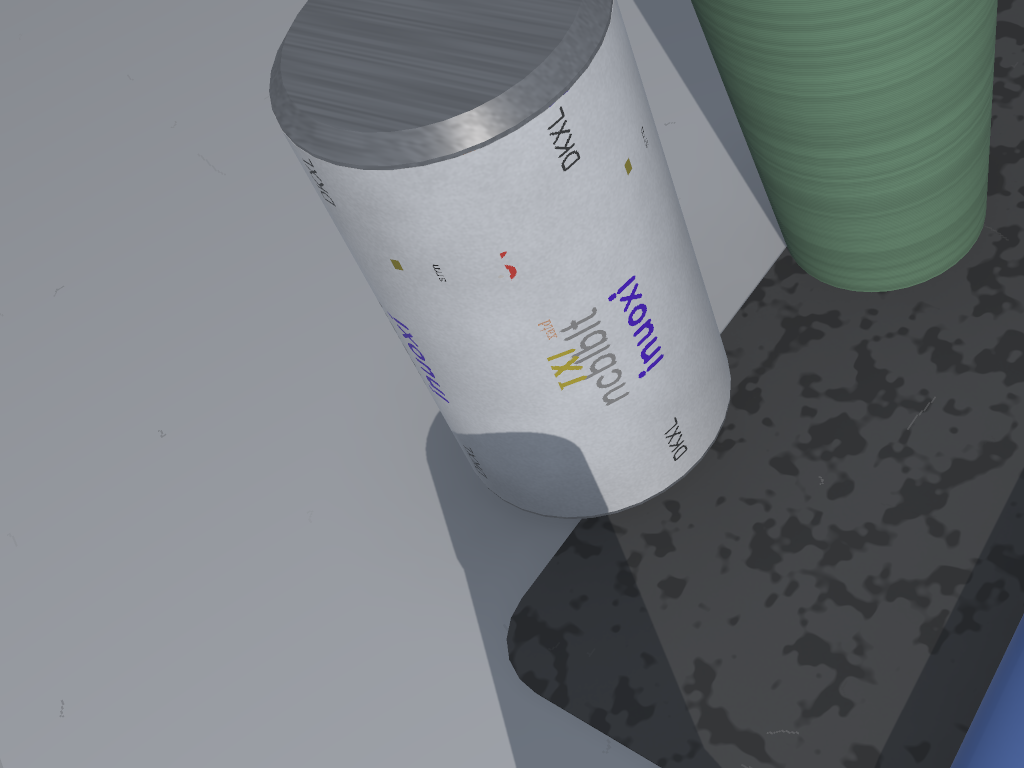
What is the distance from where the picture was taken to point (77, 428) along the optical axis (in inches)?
16.41

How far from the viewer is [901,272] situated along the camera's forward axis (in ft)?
1.166

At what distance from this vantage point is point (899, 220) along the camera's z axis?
0.339 metres

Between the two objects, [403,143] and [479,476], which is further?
[479,476]

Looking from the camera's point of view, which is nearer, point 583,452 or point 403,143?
point 403,143

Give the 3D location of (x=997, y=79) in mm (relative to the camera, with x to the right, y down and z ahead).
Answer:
(125, -79, 392)

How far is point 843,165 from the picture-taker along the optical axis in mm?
325

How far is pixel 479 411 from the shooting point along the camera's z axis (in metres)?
0.318

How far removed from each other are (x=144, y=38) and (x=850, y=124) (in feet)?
0.971

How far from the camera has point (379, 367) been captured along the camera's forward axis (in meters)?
0.397

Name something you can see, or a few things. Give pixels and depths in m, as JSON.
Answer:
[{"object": "can", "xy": [515, 235], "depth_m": 0.273}]

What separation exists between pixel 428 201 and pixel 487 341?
3.9 centimetres

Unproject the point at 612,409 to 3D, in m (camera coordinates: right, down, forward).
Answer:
(0.021, 0.005, 0.315)

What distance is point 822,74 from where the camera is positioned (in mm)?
302

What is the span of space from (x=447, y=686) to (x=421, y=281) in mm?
98

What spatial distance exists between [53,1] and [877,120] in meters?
0.356

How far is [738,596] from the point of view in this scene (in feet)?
1.063

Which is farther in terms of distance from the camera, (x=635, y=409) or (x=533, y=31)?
(x=635, y=409)
